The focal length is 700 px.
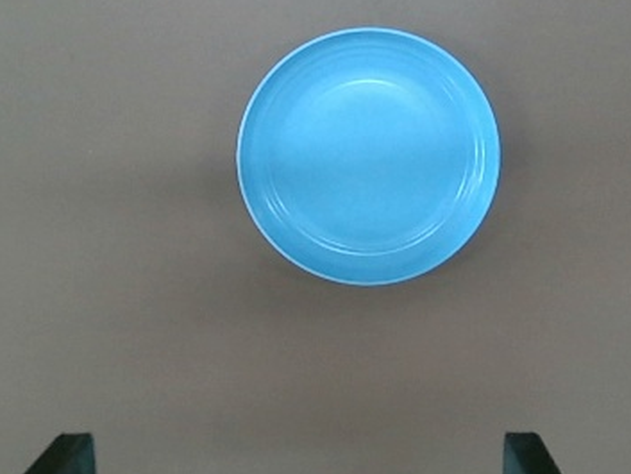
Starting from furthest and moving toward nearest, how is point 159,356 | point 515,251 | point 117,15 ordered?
point 159,356, point 515,251, point 117,15

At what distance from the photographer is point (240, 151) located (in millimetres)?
513

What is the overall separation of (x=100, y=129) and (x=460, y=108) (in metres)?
0.28

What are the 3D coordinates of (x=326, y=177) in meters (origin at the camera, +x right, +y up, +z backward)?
(0.009, 0.046, -0.538)

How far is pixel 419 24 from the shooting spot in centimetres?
50.6

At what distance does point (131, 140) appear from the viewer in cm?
53.9

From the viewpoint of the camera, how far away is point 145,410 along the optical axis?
1.995 ft

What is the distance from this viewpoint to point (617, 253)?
55.4 cm

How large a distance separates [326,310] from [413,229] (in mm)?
100

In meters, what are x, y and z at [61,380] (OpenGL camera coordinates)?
(-0.213, -0.120, -0.602)

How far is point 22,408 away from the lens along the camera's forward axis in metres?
0.61

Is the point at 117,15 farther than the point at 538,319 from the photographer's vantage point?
No

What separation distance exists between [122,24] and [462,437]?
438mm

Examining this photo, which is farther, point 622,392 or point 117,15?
point 622,392

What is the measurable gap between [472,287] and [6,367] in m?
0.40

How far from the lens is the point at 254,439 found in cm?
61.3

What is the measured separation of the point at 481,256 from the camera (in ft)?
1.83
